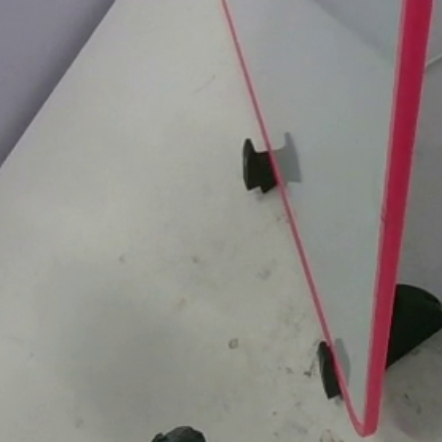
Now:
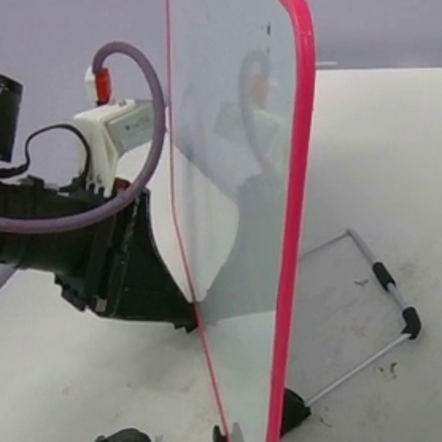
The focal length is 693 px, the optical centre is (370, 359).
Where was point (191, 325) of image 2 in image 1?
[268, 183]
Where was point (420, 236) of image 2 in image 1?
out of view
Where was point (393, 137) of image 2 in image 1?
out of view
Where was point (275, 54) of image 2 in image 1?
out of view
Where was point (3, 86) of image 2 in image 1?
moved
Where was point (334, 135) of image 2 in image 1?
out of view
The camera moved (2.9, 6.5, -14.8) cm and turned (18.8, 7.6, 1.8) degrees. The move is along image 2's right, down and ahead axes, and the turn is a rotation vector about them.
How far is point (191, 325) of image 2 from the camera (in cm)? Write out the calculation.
In image 1: (268, 183)
Lens distortion: small
Without the rotation = (268, 183) rotated by (-18.8, -7.6, -1.8) degrees = (173, 418)
Parallax in y = 418 - 325 = 93 px
Pixels from centre = 418 - 359 = 59 px
Depth = (focal length · move down - pixels from centre · move ahead) / parallax = (693 · 6.5 - 59 · (-14.8)) / 93 = (4504.5 - (-873.2)) / 93 = 5377.7 / 93 = 57.8 cm
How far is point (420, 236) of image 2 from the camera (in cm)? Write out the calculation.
In image 1: out of view, so can't triangulate
Depth by eye ≈ 55.9 cm
